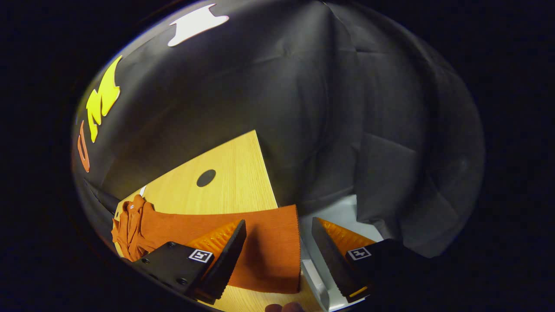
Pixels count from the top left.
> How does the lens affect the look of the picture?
The wide-angle lens makes the scene look curved, with dark corners around it.
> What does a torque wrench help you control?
How tightly a bolt is turned
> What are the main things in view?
Gripper fingers, orange-brown cloth, pale wooden board, black fabric, coloured letters
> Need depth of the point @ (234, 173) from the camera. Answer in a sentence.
In this image, the depth of the point @ (234, 173) is roughly 10.8 inches.
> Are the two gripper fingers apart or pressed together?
Apart
